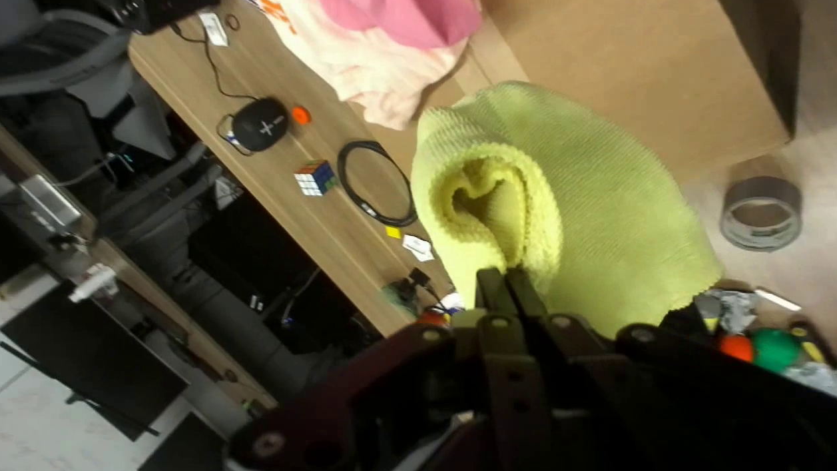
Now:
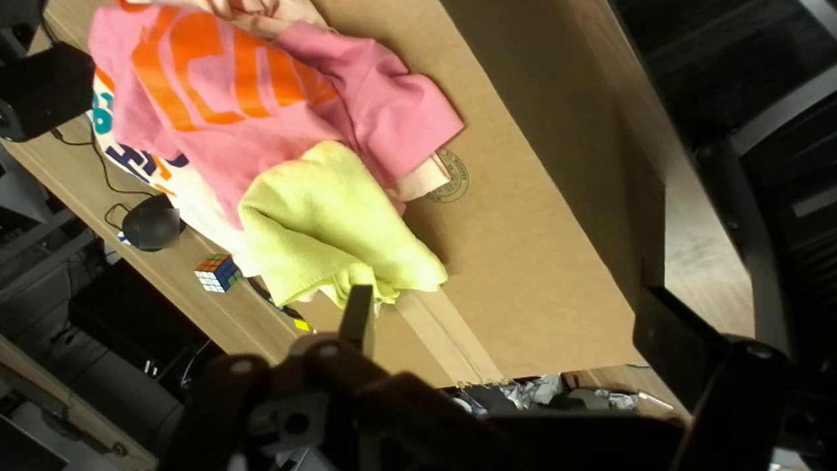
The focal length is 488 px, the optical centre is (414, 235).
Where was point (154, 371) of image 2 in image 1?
[259, 306]
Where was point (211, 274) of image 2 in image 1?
[309, 176]
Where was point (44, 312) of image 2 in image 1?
[169, 253]
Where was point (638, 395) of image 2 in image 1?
[756, 293]
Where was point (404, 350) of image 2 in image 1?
hidden
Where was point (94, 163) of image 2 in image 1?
[206, 68]
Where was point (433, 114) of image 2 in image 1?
out of view
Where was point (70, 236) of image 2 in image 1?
[188, 185]
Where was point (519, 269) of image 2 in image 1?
[628, 42]
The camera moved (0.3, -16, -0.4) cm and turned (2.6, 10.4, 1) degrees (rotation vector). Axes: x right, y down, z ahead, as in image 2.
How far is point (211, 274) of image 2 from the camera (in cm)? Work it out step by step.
Same point in image 1: (309, 176)
Lens distortion: small
Corrected for the turn = (309, 176) rotated by (-2.6, -10.4, -1) degrees = (211, 198)
Disparity in y = 198 - 274 = -76 px
Pixels from centre = 198 - 235 = -37 px
Depth = (focal length * move down - pixels from centre * move ahead) / disparity = (488 * (-16) - (-37) * (-0.4)) / (-76) = (-7808 - 14.8) / (-76) = -7822.8 / (-76) = 102.9 cm
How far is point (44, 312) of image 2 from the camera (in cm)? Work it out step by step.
Same point in image 1: (169, 253)
Lens distortion: small
Corrected for the turn = (169, 253) rotated by (-2.6, -10.4, -1) degrees = (45, 284)
Disparity in y = 284 - 312 = -28 px
Pixels from centre = 284 - 235 = 49 px
Depth = (focal length * move down - pixels from centre * move ahead) / disparity = (488 * (-16) - 49 * (-0.4)) / (-28) = (-7808 - (-19.6)) / (-28) = -7788.4 / (-28) = 278.2 cm
